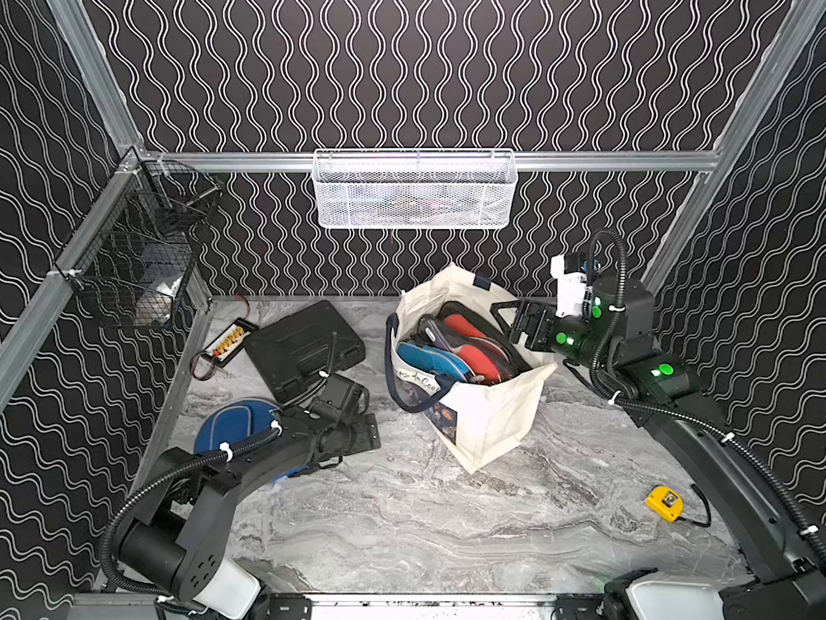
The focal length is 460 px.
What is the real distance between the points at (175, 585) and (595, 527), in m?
0.730
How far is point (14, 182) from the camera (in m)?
0.656
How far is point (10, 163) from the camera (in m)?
0.645
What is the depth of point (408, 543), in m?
0.843
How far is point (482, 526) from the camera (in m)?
0.863
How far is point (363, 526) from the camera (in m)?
0.864
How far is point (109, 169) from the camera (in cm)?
88.4
